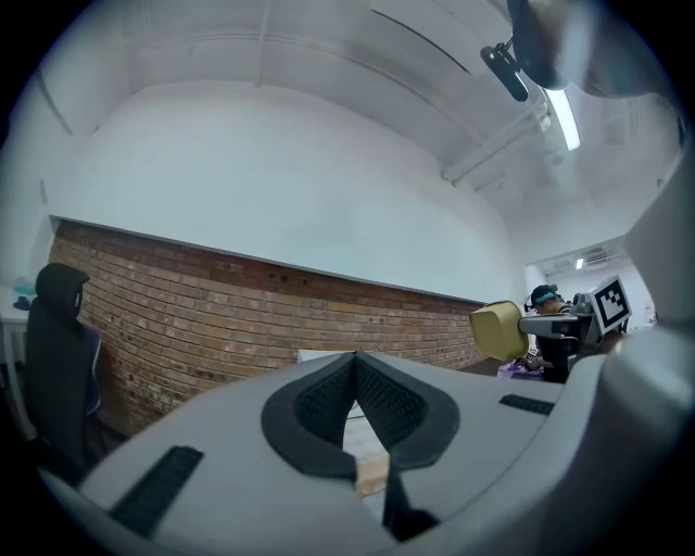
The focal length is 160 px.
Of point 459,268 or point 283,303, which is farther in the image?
point 459,268

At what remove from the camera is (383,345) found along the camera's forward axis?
106.9 cm

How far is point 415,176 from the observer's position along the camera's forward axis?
4.602ft

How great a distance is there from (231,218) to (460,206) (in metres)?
2.251

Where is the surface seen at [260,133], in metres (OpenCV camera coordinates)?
(-0.629, -1.007, 0.854)

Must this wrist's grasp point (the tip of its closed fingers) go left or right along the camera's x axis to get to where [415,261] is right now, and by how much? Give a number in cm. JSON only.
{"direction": "right", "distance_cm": 47.3}

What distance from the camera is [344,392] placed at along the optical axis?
0.094m

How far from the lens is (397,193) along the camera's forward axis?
1.227m

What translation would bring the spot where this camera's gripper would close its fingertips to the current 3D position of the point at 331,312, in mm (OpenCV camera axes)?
(-114, 170, 866)

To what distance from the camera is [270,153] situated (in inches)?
33.91

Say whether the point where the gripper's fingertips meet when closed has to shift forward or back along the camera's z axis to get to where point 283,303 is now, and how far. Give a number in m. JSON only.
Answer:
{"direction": "forward", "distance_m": 0.767}

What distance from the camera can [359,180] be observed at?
1.093 m

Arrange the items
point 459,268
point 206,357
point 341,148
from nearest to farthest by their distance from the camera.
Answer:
point 206,357 < point 341,148 < point 459,268

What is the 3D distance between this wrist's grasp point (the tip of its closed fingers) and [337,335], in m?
0.906

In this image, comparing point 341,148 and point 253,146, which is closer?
point 253,146

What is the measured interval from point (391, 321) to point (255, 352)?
34.90 inches

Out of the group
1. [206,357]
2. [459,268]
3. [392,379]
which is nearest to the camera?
[392,379]

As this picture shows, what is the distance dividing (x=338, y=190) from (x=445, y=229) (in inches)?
42.52

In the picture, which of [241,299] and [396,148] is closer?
[241,299]

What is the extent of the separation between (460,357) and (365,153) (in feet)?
7.054

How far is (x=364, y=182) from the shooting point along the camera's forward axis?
110.7cm

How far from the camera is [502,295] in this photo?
5.804 ft

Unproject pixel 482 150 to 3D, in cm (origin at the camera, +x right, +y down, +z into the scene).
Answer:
(135.3, -127.3, 114.1)

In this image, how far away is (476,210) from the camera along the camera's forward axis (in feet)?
6.206

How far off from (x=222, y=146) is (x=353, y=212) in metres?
0.996

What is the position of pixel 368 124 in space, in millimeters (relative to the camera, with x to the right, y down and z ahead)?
(200, -1564, 1333)

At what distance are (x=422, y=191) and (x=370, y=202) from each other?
692 mm
